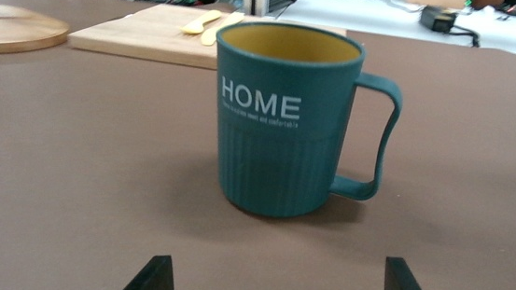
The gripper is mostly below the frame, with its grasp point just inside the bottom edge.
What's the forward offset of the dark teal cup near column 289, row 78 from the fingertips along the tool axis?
Roughly 0.8 cm.
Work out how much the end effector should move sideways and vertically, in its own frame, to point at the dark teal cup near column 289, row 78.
0.5 cm right, then 9.0 cm up.
